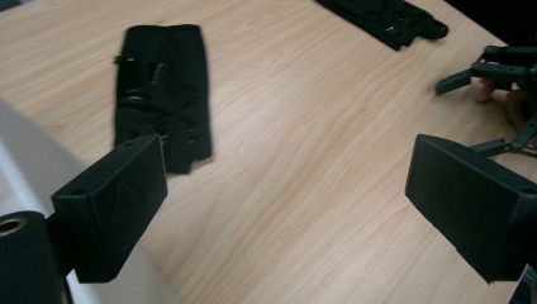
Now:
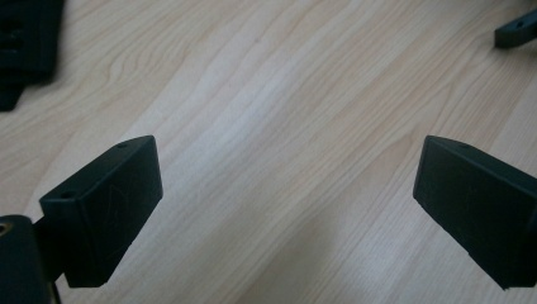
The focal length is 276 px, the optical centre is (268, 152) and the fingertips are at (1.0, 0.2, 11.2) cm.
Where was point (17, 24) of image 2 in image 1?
[193, 122]
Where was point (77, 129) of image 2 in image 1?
[225, 189]
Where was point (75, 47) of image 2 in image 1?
[217, 134]
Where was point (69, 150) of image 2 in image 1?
[222, 202]
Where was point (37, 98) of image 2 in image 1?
[200, 166]
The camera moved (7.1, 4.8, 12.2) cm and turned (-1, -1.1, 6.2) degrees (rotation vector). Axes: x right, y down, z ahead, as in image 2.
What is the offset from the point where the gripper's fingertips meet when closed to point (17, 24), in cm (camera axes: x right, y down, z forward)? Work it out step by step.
Match in image 1: (193, 122)
Lens distortion: small
Corrected for the turn = (193, 122) rotated by (1, 1.1, -6.2) degrees = (195, 125)
Shift in x = 195 − 17 = 178 px
Pixels from centre = 195 − 268 = -73 px
Depth = (focal length × move right − pixels from centre × move ahead) ÷ shift = (276 × 7.1 − (-73) × 12.2) ÷ 178 = (1959.6 − (-890.6)) ÷ 178 = 2850.2 ÷ 178 = 16.0 cm
Right of the camera ≈ -14.7 cm
Down from the camera ≈ -7.5 cm
From the fingertips = (right, down, depth) − fingertips = (-14.7, -7.5, 16.0) − (1.0, 0.2, 11.2) = (-15.7, -7.7, 4.8) cm
Would the fingertips close on that exact spot? no
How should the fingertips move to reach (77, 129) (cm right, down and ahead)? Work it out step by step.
Match in image 1: (225, 189)
Lens distortion: small
Corrected for the turn = (225, 189) rotated by (1, 1.1, -6.2) degrees = (234, 188)
Shift in x = 234 − 77 = 157 px
Pixels from centre = 234 − 268 = -34 px
Depth = (focal length × move right − pixels from centre × move ahead) ÷ shift = (276 × 7.1 − (-34) × 12.2) ÷ 157 = (1959.6 − (-414.8)) ÷ 157 = 2374.4 ÷ 157 = 15.1 cm
Right of the camera = (x − centre x) × depth ÷ focal length = (77 − 268) × 15.1 ÷ 276 = -10.4 cm
Down from the camera = (y − centre y) × depth ÷ focal length = (129 − 152) × 15.1 ÷ 276 = -1.3 cm
From the fingertips = (right, down, depth) − fingertips = (-10.4, -1.3, 15.1) − (1.0, 0.2, 11.2) = (-11.4, -1.5, 3.9) cm
Would the fingertips close on that exact spot? no
